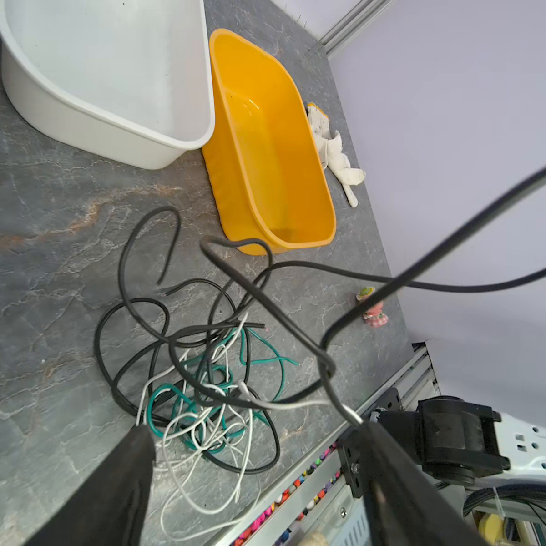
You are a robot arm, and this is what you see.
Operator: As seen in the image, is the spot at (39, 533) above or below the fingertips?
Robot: below
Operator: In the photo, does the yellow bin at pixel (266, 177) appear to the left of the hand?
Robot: no
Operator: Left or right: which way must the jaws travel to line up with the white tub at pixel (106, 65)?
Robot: left
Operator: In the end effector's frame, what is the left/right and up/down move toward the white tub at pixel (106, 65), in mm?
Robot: left by 135 mm / up by 119 mm
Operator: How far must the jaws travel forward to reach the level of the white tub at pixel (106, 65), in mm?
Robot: 289 mm
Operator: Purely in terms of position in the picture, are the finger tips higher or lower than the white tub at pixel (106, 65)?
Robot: lower
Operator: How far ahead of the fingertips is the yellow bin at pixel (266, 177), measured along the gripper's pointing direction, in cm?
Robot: 38.2 cm
